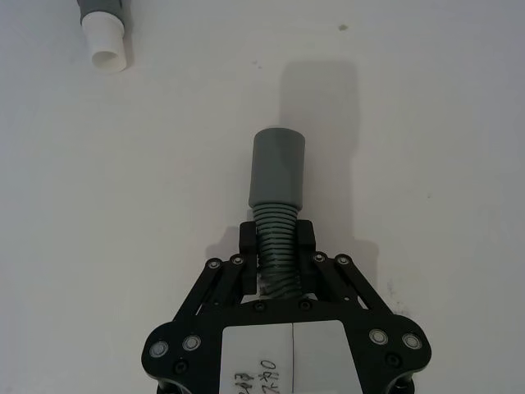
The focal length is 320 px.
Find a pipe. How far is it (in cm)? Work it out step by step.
Pixel: (276, 168)
Endpoints: (252, 212), (297, 213)
Size in pixels = sqrt((297 - 252)^2 + (213 - 212)^2) = 45 px
Real size ≈ 2.3 cm
Distance = focal length * real size / size in pixels = 320 * 2.3 / 45 = 16.4 cm
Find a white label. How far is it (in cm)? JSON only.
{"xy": [291, 357], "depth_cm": 10.4}
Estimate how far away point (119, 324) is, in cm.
18.2
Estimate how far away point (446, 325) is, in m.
0.15
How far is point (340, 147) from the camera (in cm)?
18.0
